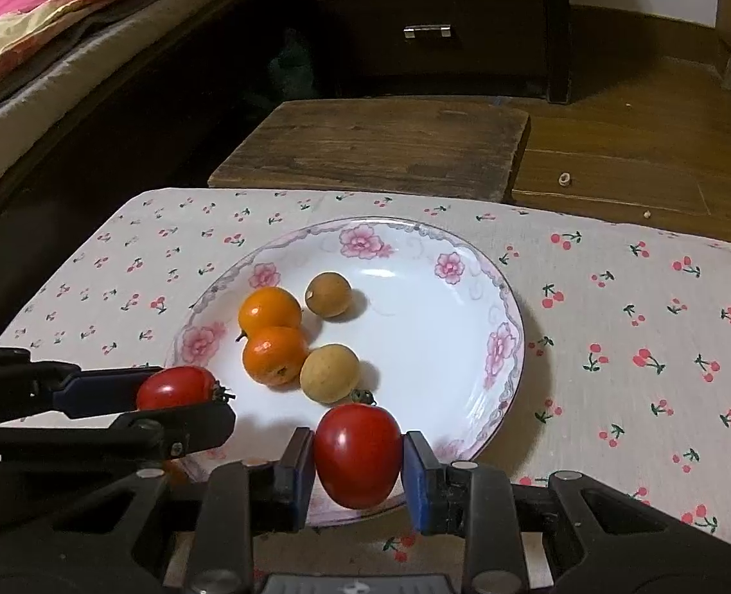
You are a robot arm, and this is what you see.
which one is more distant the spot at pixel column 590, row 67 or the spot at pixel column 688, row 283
The spot at pixel column 590, row 67
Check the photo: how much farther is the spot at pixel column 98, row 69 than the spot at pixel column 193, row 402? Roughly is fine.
30 centimetres
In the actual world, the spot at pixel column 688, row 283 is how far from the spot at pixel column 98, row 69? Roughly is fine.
63 centimetres
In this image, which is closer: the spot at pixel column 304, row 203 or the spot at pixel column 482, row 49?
The spot at pixel column 304, row 203
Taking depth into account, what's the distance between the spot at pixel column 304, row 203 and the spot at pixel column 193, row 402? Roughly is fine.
22 centimetres
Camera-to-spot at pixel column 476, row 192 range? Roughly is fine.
35 centimetres
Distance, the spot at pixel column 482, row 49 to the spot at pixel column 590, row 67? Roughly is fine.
35 centimetres
